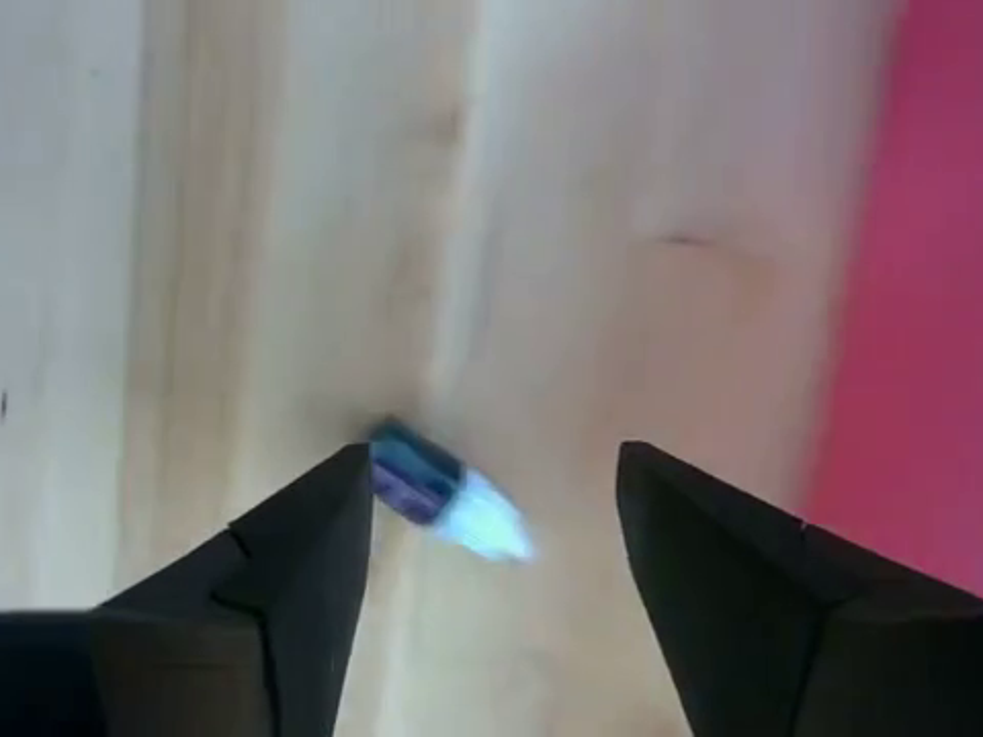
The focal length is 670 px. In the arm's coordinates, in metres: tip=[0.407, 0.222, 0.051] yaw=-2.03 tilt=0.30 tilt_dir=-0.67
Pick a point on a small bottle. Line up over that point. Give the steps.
Small bottle: pixel (447, 492)
Spot straight below the gripper: (474, 422)
Gap right in the picture ≈ -0.007 m
Gap up in the picture ≈ -0.015 m
Picture right, in the arm's axes = (cos(yaw), sin(yaw)) = (cos(-2.03), sin(-2.03)) = (-0.443, -0.896)
Picture up, in the arm's axes = (-sin(yaw), cos(yaw)) = (0.896, -0.443)
Move = gap right · picture right + gap up · picture up = -0.007 · (-0.443, -0.896) + (-0.015) · (0.896, -0.443) = (-0.010, 0.013) m
Goal = tip + move = (0.407, 0.222) + (-0.010, 0.013) = (0.397, 0.235) m
Length of the move = √((-0.010)² + 0.013²) = 0.016 m
Lined up to begin with (within 0.02 m)? 0.016 < 0.02, so yes
